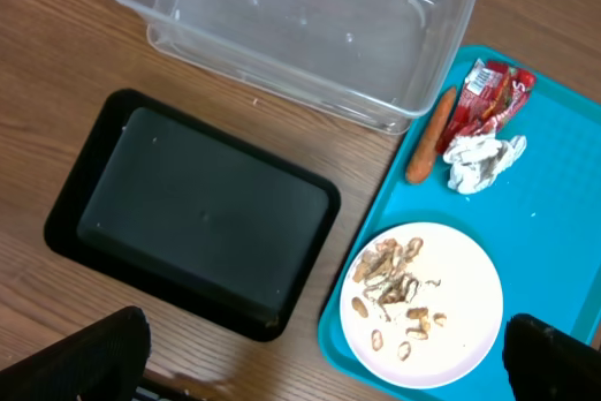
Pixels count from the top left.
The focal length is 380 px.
How far ahead, along the approach direction, is the plate at (454,262) from the gripper fingers?
A: 119.4 centimetres
B: 58.2 centimetres
C: 28.4 centimetres
D: 13.8 centimetres
Answer: C
Is the gripper currently to the right of the plate at (454,262), so that it must move left?
A: Yes
B: No
Answer: B
